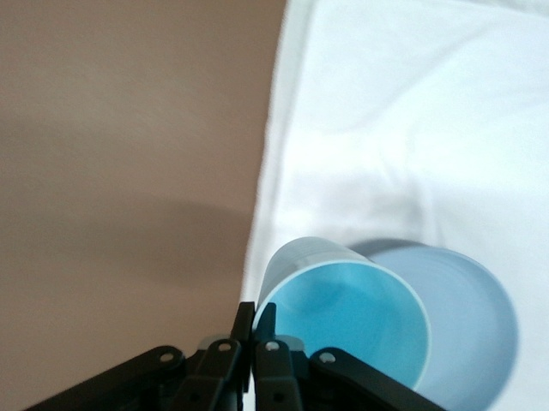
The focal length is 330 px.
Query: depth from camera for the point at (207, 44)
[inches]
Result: The camera is 10 inches from the point at (207, 44).
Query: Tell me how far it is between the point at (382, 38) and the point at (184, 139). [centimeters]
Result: I get 18 centimeters.
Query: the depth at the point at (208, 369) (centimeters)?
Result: Depth: 10 centimeters.
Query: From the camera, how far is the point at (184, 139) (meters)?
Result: 0.28 meters or so.
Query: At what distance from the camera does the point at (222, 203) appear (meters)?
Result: The depth is 0.29 meters.
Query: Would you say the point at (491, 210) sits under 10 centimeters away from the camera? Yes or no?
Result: no
